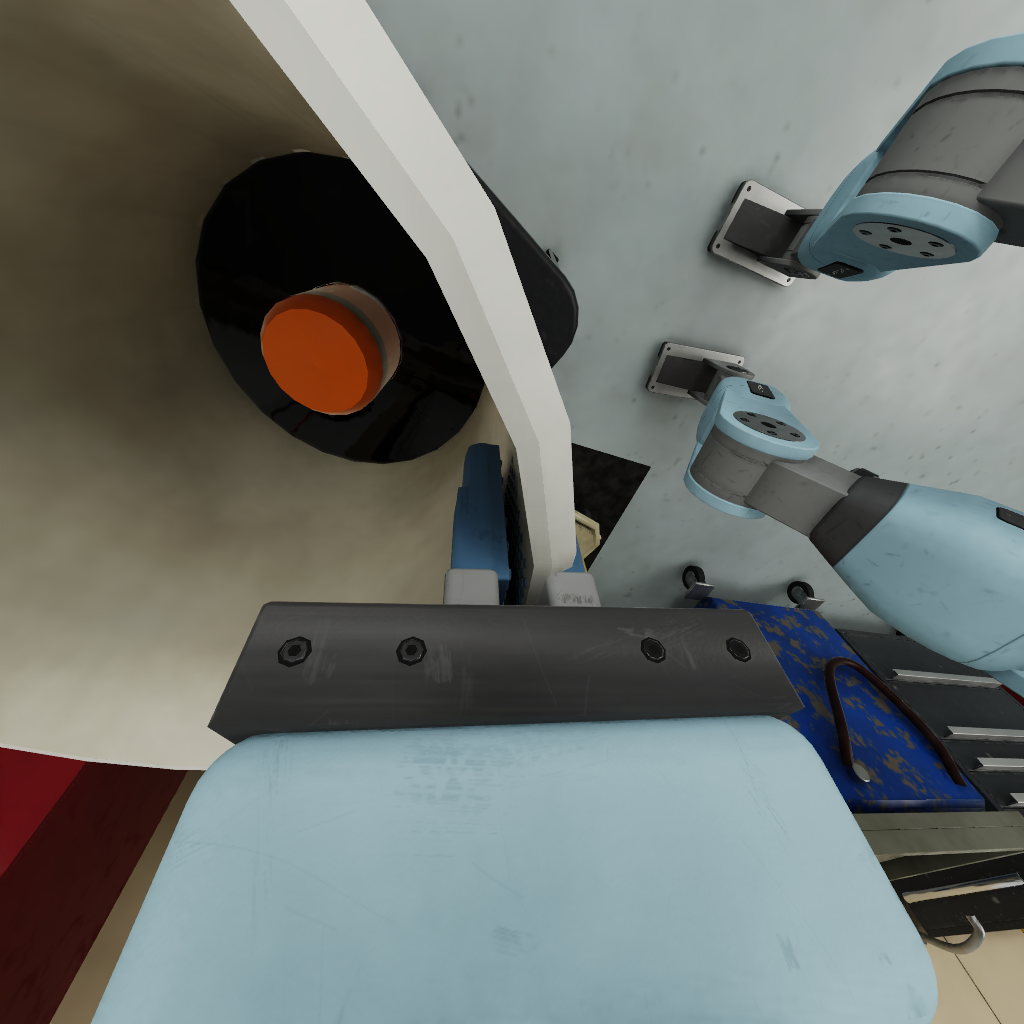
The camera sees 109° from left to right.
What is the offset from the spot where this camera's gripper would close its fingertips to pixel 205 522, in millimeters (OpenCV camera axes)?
(-175, 15, 81)

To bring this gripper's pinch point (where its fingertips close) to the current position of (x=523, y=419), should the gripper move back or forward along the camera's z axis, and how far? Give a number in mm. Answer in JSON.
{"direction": "back", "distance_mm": 72}

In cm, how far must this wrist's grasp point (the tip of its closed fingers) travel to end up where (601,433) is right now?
99.2

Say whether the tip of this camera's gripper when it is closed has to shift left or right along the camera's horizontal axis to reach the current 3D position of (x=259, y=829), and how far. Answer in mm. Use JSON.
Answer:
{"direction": "left", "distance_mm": 25}

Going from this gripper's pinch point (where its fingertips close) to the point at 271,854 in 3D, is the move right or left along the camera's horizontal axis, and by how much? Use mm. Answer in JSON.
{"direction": "left", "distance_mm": 23}

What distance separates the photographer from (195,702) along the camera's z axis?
0.159 metres

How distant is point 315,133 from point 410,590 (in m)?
0.217

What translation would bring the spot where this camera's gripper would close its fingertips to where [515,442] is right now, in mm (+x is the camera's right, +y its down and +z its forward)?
(5, -3, -70)

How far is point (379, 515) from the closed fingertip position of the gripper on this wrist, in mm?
155

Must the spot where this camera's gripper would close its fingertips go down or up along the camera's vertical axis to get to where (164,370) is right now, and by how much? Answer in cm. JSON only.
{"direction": "up", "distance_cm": 7.6}

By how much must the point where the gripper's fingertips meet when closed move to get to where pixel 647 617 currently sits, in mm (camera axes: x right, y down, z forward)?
(31, 30, -60)

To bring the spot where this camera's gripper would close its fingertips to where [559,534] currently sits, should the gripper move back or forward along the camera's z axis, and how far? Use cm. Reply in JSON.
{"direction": "back", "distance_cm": 5.5}

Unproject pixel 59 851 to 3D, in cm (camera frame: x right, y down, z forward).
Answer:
(-65.5, 49.1, 52.2)

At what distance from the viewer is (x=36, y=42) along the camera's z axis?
3.87 inches

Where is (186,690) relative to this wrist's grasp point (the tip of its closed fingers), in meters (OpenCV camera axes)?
(-0.140, 0.088, 0.029)

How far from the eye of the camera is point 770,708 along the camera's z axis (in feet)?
0.204

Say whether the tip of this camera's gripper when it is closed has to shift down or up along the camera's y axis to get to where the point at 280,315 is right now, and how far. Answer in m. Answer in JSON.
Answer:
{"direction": "up", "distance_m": 0.094}

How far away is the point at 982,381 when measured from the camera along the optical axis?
3.404 ft

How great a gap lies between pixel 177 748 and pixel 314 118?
0.817ft

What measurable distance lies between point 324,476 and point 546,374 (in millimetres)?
271
